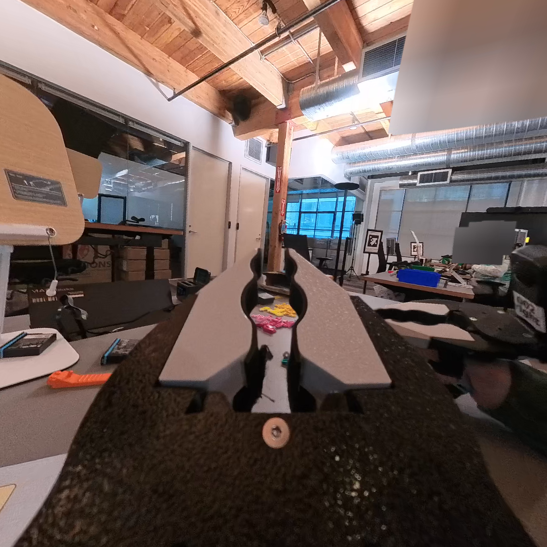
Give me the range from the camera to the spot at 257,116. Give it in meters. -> Looks like 4.27 m.
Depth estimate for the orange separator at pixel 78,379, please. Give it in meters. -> Roughly 0.26 m from the viewpoint.
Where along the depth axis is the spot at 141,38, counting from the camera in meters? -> Roughly 3.12 m.
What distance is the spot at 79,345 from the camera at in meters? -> It's roughly 0.35 m from the lens.
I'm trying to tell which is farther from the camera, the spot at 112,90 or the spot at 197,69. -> Farther: the spot at 197,69
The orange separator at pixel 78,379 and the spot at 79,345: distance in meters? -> I'd say 0.11 m.
